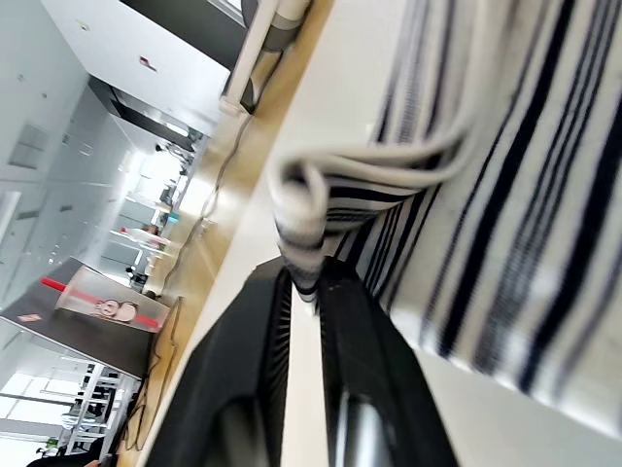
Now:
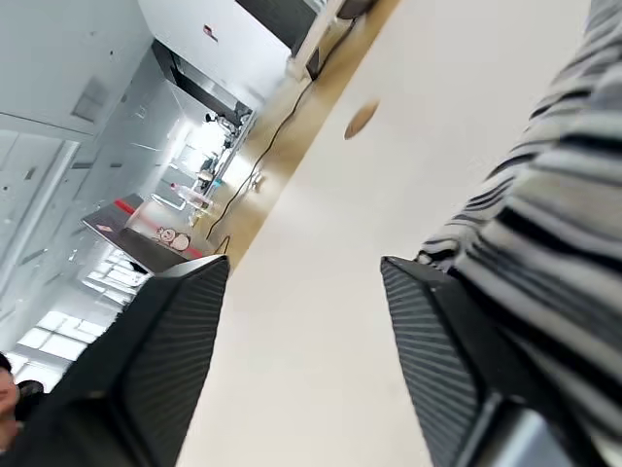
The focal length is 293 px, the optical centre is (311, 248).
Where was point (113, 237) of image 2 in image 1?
[40, 326]
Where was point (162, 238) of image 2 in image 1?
[103, 313]
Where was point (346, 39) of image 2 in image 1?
[278, 67]
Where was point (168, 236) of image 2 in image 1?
[110, 310]
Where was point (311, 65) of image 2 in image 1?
[245, 100]
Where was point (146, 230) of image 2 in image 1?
[82, 307]
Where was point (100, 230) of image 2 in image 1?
[23, 321]
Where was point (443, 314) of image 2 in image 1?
on the gripper
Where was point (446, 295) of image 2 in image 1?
on the gripper
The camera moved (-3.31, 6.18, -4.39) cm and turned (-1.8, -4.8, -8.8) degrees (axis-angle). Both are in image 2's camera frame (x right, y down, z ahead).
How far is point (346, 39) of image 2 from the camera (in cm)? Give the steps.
Same point in image 1: (278, 67)
Lens distortion: small
With the camera's turn undone = (278, 67) rotated by (1.8, 4.8, 8.8) degrees = (331, 53)
Disparity in x = 331 − 346 = -15 px
Pixels from centre = 331 − 311 = 20 px
Depth = (focal length × move right − pixels from centre × move ahead) / disparity = (293 × (-3.31) − 20 × (-4.39)) / (-15) = (-969.83 − (-87.8)) / (-15) = -882.03 / (-15) = 58.8 cm
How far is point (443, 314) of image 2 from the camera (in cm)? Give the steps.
Same point in image 1: it moves with the camera, so can't triangulate
Depth ≈ 6.3 cm
